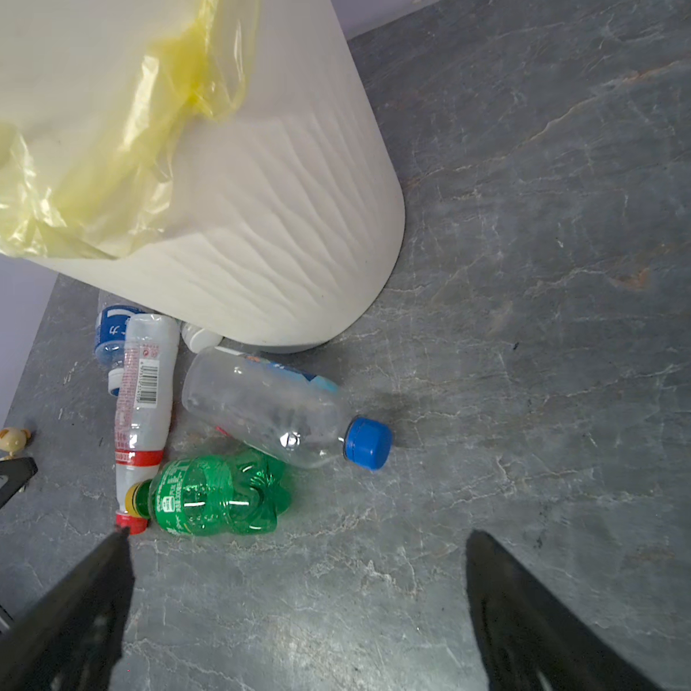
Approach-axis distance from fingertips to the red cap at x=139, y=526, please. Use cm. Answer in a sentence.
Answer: For the fingertips to be even with the red cap at x=139, y=526, the arm must advance 20.2 centimeters.
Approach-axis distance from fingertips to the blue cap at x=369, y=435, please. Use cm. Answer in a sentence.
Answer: For the fingertips to be even with the blue cap at x=369, y=435, the arm must advance 13.8 centimeters.
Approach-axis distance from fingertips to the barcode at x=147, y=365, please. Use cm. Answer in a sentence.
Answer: For the fingertips to be even with the barcode at x=147, y=365, the arm must advance 28.0 centimeters.
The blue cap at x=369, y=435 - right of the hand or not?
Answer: Yes.
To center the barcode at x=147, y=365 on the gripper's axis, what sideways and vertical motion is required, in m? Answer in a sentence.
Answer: Move the gripper 0.150 meters to the left and 0.120 meters down.
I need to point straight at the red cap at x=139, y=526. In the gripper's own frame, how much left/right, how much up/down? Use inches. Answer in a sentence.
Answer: Move the gripper 6.0 inches to the left and 9.7 inches down.
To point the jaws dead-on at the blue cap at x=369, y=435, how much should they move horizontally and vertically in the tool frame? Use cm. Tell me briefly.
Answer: Move 5.0 centimeters to the right and 8.5 centimeters down.
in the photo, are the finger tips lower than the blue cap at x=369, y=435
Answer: Yes.
